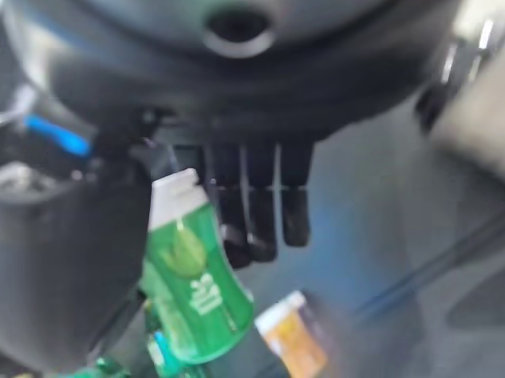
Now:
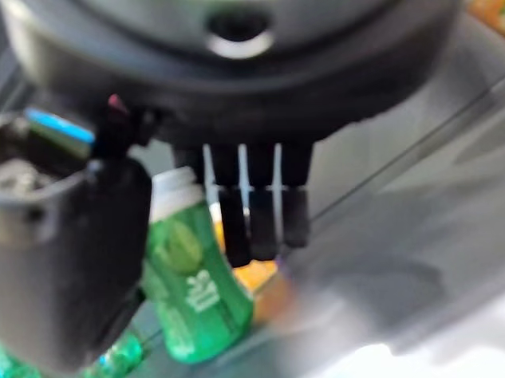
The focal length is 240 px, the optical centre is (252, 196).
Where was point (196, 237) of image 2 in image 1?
moved
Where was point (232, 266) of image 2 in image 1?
on the gripper
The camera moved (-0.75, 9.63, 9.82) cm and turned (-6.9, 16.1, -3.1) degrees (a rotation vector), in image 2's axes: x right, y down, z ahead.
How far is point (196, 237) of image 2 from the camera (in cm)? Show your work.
Match in image 1: it moved, so can't triangulate
Estimated depth ≈ 8.5 cm
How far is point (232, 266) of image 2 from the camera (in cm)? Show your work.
Match in image 1: it moves with the camera, so can't triangulate
Estimated depth ≈ 10.1 cm
